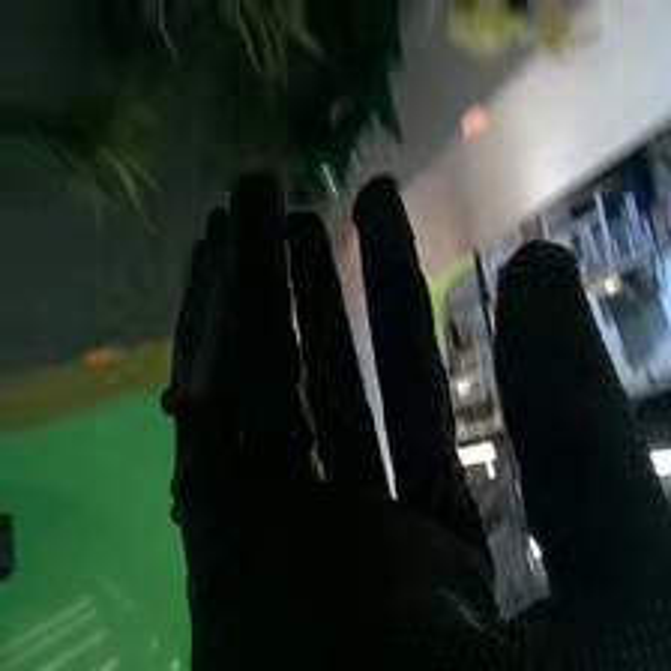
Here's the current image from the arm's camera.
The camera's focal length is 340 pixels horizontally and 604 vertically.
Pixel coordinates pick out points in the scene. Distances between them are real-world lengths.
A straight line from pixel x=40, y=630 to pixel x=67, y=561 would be 4 cm long.
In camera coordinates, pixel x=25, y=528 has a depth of 31 cm.
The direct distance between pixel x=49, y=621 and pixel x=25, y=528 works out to 6 cm.
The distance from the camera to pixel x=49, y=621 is 32 cm.
